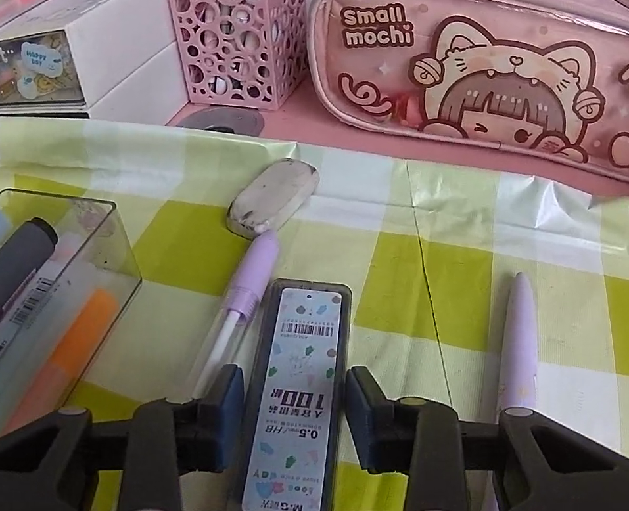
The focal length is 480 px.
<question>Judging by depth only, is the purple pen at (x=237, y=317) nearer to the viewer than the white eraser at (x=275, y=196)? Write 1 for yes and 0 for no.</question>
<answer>1</answer>
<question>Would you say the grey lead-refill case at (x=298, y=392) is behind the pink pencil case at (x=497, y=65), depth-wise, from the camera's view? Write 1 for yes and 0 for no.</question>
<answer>0</answer>
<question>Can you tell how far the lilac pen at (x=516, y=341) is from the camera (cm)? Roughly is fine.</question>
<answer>16 centimeters.</answer>
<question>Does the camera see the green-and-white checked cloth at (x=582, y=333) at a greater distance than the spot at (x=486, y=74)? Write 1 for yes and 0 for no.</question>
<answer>0</answer>
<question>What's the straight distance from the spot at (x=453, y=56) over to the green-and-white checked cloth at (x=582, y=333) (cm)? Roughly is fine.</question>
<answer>15 centimeters.</answer>
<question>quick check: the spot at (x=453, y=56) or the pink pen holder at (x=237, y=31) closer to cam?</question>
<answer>The spot at (x=453, y=56).</answer>
